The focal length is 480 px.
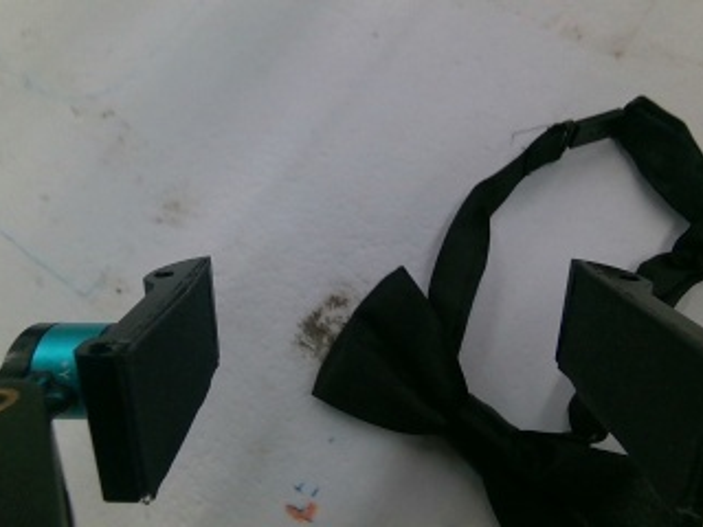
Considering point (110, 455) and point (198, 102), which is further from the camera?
point (198, 102)

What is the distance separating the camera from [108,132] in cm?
18.7

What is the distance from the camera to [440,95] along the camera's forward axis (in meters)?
0.178

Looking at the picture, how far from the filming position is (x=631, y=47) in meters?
0.177

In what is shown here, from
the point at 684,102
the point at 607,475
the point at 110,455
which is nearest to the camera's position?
the point at 110,455

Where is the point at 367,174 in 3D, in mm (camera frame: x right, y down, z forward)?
(6, -32, 171)

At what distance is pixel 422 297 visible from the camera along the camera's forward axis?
0.146m

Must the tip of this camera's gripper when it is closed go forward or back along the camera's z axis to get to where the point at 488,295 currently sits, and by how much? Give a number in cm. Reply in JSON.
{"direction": "forward", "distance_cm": 4.0}

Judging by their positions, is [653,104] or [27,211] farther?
[27,211]

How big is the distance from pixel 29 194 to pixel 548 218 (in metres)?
0.192

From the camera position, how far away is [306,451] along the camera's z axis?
144 mm

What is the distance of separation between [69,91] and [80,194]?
1.99 inches

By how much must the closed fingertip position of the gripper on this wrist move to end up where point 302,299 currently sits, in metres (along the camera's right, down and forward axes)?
(-0.024, 0.005, 0.045)

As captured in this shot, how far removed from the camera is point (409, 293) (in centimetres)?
14.7

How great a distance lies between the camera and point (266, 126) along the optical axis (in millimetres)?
181

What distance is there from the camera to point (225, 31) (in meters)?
0.198

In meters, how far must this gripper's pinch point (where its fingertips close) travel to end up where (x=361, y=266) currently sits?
0.047

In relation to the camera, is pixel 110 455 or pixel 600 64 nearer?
pixel 110 455

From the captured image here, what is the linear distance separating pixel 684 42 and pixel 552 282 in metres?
0.106

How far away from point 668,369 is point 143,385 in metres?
0.079

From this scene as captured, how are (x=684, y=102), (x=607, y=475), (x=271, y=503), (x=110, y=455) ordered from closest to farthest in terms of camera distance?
1. (x=110, y=455)
2. (x=607, y=475)
3. (x=271, y=503)
4. (x=684, y=102)

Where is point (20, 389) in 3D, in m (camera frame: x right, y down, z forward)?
(-0.044, 0.017, 0.062)

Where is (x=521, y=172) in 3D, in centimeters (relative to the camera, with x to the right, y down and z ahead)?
(5.7, -3.1, 16.1)

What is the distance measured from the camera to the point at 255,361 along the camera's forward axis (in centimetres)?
15.4

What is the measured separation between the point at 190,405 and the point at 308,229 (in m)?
0.090

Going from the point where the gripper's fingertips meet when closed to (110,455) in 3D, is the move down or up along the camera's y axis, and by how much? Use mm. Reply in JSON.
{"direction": "down", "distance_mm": 20}

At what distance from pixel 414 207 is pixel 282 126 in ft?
0.197
